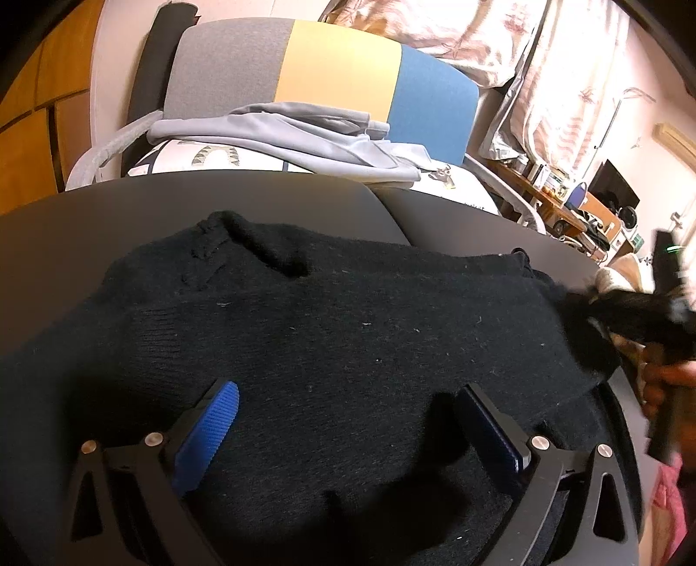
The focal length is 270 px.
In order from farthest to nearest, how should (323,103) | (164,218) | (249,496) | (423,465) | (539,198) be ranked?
(539,198), (323,103), (164,218), (423,465), (249,496)

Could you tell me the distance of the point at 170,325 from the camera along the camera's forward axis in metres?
0.128

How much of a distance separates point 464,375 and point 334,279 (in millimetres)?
102

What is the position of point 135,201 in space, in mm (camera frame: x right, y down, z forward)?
(-217, -106, 192)

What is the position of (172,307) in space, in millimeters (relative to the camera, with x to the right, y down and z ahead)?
(-105, 2, 134)

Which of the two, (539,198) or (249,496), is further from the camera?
(539,198)

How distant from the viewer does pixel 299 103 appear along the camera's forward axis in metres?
0.602

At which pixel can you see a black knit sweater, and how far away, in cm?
[331, 313], 15.5 cm

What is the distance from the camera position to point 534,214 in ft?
2.177

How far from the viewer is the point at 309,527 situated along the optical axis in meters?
0.083

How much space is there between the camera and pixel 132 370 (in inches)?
4.08

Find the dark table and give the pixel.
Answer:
(65, 244)

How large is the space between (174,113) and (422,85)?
84.7 centimetres

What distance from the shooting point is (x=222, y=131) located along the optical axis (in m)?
0.511

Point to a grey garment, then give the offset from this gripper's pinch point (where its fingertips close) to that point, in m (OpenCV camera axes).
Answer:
(305, 130), offset (-0.115, -0.501, 0.469)

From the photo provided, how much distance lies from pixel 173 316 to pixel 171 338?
0.048 feet

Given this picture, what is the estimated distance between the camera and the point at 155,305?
0.434 ft

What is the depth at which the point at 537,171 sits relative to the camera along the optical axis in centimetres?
99.7

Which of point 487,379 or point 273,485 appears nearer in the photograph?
point 273,485

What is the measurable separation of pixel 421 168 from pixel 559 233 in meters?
1.009

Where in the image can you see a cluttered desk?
(566, 204)
